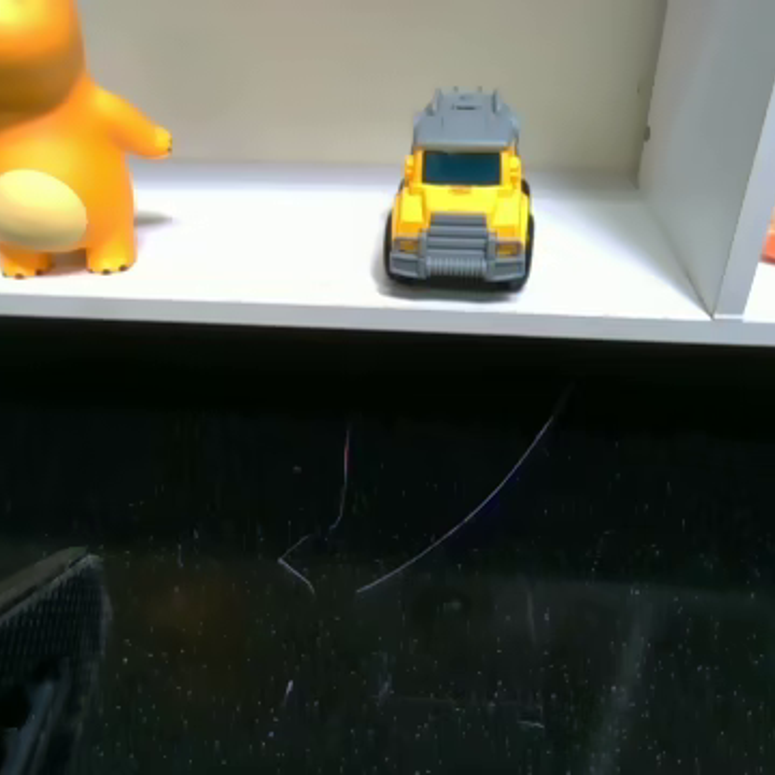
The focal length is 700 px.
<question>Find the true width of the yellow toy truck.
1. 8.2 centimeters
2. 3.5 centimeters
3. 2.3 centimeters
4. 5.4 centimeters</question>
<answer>4.</answer>
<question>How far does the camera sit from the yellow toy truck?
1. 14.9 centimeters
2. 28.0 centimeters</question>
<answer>2.</answer>
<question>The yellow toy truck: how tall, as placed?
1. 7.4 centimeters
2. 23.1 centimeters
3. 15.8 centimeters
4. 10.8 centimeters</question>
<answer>1.</answer>
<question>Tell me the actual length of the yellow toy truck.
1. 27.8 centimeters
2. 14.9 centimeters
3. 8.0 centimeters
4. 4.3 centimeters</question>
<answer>3.</answer>
